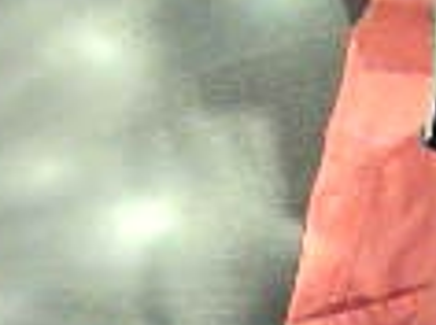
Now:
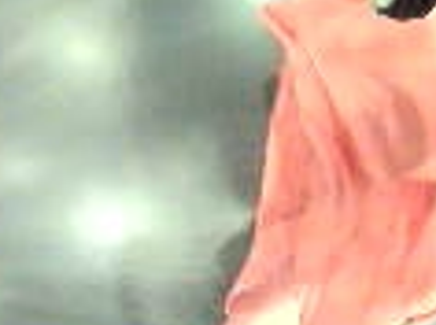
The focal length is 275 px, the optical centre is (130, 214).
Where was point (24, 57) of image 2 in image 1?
[15, 91]
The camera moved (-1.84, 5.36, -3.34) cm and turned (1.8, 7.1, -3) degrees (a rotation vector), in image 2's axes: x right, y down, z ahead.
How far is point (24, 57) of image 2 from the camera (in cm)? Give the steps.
Same point in image 1: (15, 91)
Lens distortion: too large to triangulate
Estimated depth ≈ 26.5 cm
